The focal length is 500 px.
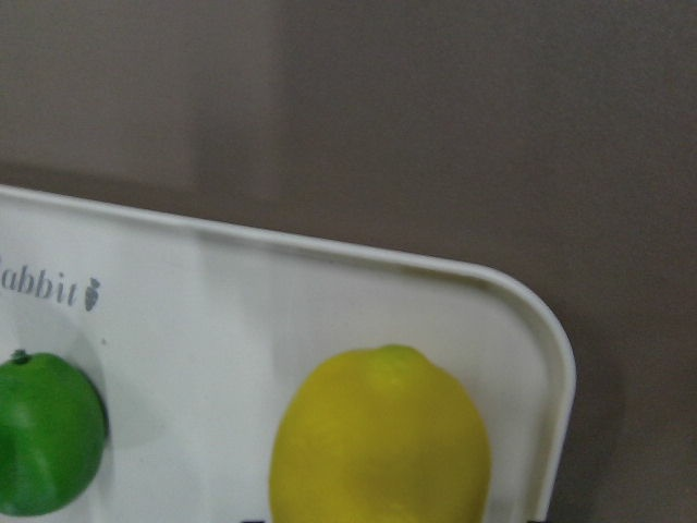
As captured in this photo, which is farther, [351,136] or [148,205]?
[148,205]

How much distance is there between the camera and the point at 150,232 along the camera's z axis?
0.20 meters

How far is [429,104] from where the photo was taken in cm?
15.8

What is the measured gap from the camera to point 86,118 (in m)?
0.21

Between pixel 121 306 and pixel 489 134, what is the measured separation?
0.550 feet

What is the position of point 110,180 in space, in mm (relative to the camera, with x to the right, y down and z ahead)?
(-99, -33, 209)

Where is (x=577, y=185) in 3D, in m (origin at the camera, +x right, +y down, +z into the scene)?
(0.067, -0.022, 0.149)

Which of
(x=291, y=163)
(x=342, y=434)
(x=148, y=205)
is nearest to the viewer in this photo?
(x=342, y=434)

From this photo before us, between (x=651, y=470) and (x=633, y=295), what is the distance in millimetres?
59

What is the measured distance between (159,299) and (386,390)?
11.7 cm

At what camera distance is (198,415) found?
219 millimetres

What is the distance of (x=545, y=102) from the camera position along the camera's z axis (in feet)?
0.48

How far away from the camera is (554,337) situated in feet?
0.50

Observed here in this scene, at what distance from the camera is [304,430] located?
5.58 inches

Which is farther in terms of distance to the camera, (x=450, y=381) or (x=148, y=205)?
(x=148, y=205)

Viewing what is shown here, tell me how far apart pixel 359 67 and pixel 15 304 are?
20.2cm

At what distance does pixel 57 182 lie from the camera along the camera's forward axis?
0.719 feet

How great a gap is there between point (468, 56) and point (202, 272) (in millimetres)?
126

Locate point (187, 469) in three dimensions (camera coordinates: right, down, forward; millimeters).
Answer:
(-74, 95, 229)

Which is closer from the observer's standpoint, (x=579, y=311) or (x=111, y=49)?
(x=579, y=311)

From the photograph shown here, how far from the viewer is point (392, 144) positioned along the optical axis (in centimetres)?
16.5

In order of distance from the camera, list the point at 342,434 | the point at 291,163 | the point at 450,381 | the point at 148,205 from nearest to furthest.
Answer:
the point at 342,434 → the point at 450,381 → the point at 291,163 → the point at 148,205

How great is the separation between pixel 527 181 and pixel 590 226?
0.074 ft
